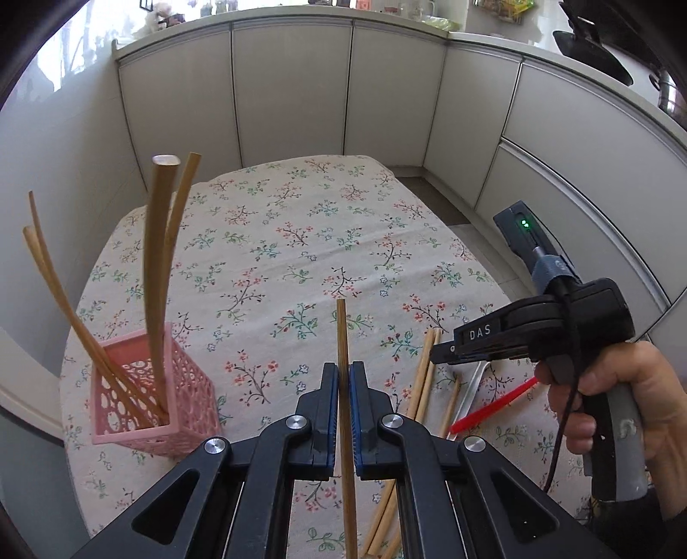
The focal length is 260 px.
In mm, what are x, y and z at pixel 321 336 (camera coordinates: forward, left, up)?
(271, 24, -36)

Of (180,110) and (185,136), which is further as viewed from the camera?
(185,136)

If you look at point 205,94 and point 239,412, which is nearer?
point 239,412

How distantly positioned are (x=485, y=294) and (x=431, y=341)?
0.118m

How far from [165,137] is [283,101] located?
0.440 metres

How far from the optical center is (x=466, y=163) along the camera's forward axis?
0.851 metres

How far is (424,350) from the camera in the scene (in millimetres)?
268

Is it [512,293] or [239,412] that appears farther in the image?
[512,293]

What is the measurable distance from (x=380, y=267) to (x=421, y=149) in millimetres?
1004

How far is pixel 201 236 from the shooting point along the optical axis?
35.9 cm

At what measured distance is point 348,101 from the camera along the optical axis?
77.6cm

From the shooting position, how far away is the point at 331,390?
9.9 cm

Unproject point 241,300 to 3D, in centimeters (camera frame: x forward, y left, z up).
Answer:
(29.5, 12.1, 0.2)

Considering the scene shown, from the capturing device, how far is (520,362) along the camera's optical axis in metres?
0.264

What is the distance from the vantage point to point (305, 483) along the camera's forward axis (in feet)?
0.602

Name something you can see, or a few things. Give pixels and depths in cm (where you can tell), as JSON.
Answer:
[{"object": "pink perforated plastic basket", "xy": [171, 404], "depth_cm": 12.1}, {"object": "single wooden chopstick", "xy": [342, 339]}, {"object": "floral tablecloth", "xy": [300, 241], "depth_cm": 36.4}]

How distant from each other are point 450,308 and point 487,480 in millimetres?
275

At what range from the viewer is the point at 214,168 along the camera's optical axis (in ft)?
2.670
